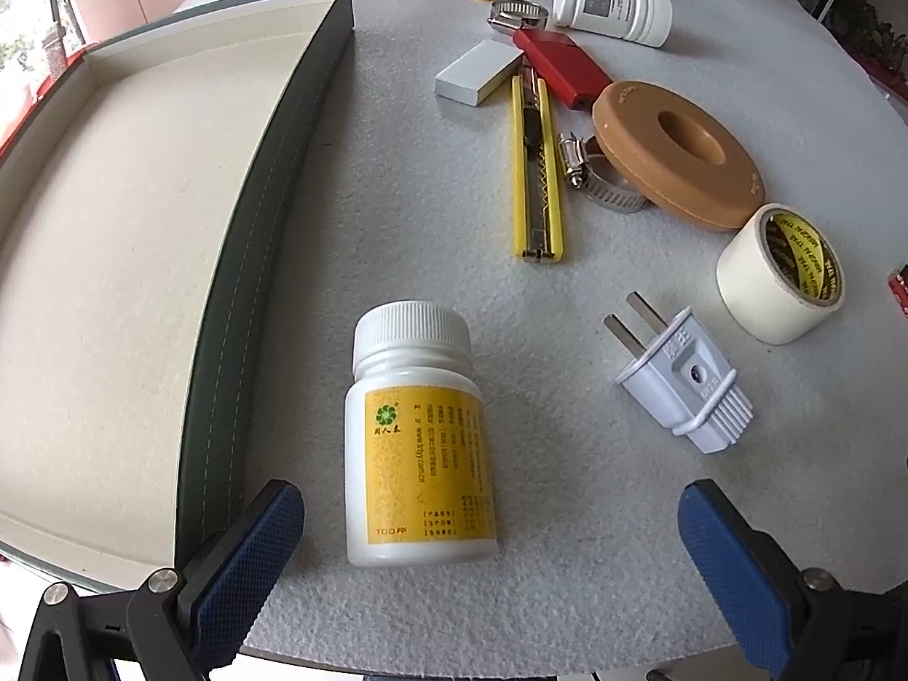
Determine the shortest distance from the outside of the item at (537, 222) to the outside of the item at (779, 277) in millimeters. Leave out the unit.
62
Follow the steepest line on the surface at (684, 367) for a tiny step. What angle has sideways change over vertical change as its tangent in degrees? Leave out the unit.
77
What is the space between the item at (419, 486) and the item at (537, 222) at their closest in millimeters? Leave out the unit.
43
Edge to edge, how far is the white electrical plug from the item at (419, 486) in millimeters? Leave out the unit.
41
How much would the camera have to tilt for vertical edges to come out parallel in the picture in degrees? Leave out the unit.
67
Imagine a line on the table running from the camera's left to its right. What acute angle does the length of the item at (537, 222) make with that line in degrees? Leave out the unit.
86
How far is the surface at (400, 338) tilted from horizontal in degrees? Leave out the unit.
6
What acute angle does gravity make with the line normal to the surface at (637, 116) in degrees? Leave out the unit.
9
